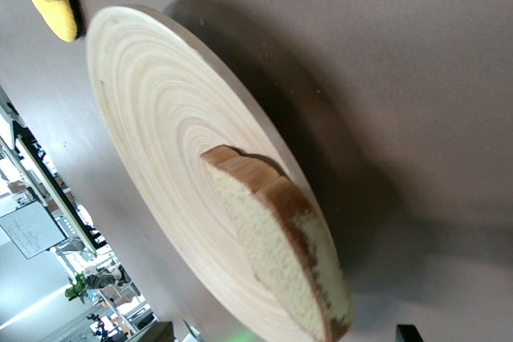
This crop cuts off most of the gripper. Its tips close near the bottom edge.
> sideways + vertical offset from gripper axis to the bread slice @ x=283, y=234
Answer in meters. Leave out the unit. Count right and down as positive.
[-0.003, -0.040]
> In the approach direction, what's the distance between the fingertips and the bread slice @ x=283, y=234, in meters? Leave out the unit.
0.015
